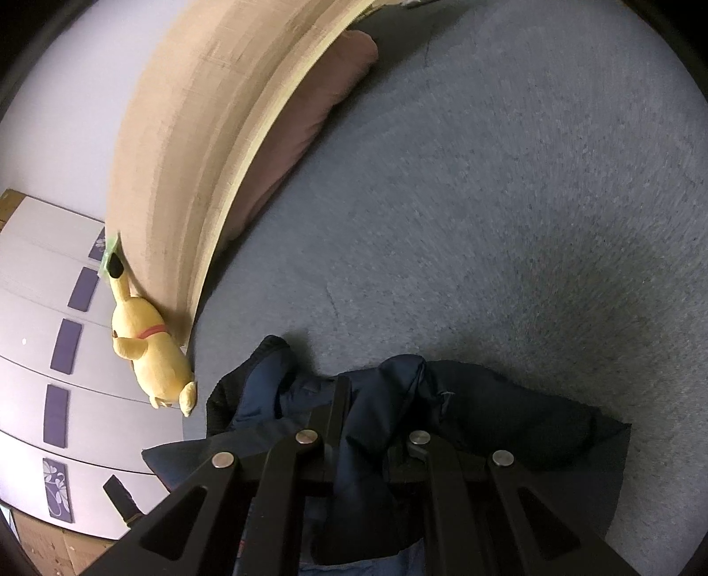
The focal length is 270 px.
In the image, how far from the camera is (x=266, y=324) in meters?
0.303

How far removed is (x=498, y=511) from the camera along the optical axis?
5.0 centimetres

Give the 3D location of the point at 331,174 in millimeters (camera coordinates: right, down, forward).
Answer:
(-30, -162, 299)

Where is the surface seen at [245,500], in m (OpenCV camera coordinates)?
(-0.034, 0.058, 0.063)

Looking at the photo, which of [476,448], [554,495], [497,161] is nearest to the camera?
[554,495]

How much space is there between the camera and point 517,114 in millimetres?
136

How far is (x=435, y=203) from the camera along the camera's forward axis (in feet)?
0.584

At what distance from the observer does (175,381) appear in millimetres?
498

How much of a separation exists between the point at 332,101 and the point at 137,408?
1541mm

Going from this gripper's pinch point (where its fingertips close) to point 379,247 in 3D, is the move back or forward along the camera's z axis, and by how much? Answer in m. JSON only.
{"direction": "forward", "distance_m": 0.077}

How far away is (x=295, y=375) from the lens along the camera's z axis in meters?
0.210

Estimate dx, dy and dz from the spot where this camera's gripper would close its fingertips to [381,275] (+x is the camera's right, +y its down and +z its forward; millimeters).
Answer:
(17, -60, 66)

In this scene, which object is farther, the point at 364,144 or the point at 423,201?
the point at 364,144

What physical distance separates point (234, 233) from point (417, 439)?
0.518 meters

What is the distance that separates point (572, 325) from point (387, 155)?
222 millimetres

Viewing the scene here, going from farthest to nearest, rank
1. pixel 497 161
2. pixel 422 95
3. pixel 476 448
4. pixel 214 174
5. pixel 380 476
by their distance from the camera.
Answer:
pixel 214 174, pixel 422 95, pixel 497 161, pixel 476 448, pixel 380 476

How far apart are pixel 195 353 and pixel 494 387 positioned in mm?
629

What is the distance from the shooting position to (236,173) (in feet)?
1.137

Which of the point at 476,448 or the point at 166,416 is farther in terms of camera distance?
the point at 166,416

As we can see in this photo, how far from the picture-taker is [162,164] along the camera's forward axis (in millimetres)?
311

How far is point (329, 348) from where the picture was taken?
21.4 centimetres

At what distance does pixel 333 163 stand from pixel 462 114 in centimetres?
17.4

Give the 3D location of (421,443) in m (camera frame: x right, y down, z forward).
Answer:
(0.021, 0.043, 0.078)

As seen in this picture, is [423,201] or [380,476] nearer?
[380,476]

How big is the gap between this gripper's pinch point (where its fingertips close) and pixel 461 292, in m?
0.077

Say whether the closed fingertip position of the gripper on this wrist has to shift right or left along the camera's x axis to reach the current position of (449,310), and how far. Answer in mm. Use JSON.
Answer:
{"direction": "right", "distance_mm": 53}

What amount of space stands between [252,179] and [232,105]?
5.62 inches
